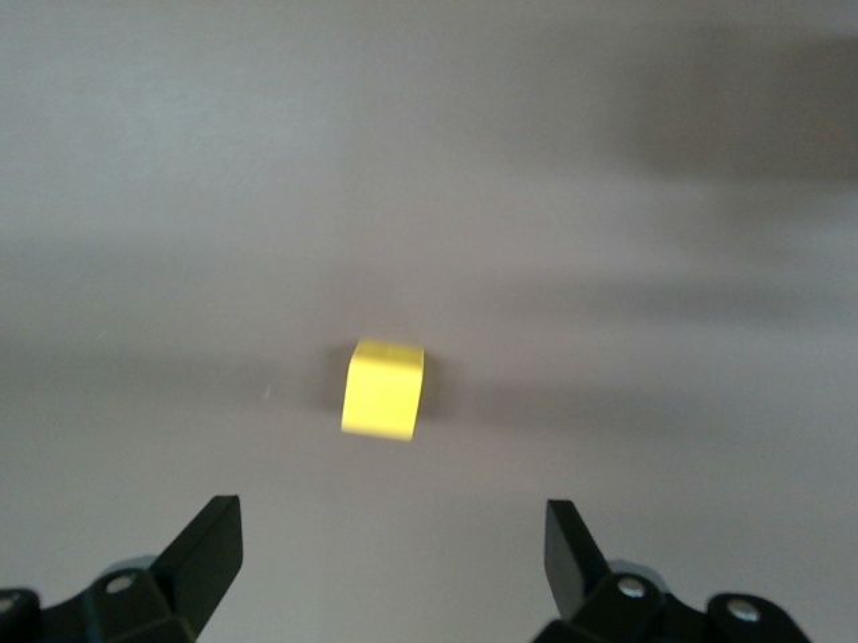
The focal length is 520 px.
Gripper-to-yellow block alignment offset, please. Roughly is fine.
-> left by 0.02 meters, up by 0.01 meters
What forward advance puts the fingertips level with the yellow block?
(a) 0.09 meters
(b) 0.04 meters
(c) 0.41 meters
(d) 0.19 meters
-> (d) 0.19 meters
